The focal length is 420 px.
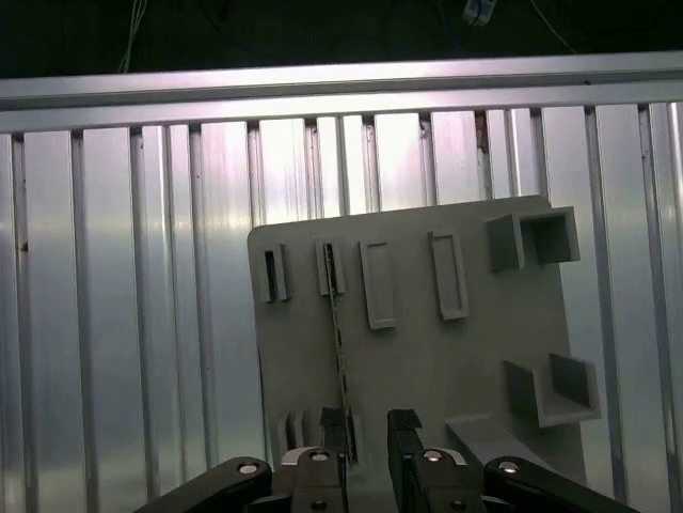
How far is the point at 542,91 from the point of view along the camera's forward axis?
0.978 feet

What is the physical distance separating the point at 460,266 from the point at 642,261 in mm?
139

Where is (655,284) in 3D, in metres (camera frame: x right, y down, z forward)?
(0.224, 0.016, 0.297)

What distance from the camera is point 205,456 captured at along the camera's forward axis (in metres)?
0.28

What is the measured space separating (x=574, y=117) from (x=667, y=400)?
21.0 centimetres

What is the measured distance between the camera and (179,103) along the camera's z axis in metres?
0.29

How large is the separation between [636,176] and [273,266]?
26.3 centimetres

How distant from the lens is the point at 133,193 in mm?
288

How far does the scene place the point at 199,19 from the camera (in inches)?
43.65

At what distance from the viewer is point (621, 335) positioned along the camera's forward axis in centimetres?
29.4

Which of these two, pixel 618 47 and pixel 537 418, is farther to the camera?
pixel 618 47

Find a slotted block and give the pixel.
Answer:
[329,268]

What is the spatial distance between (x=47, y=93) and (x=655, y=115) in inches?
16.73

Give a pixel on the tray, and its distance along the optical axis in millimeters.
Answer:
(427,364), 280 millimeters

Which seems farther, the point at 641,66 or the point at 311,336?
the point at 641,66

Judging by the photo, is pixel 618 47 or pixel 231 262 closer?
pixel 231 262

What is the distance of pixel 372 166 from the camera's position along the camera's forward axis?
0.965 feet

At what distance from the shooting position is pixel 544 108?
29.8 centimetres

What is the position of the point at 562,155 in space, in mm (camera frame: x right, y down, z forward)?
(158, -76, 297)
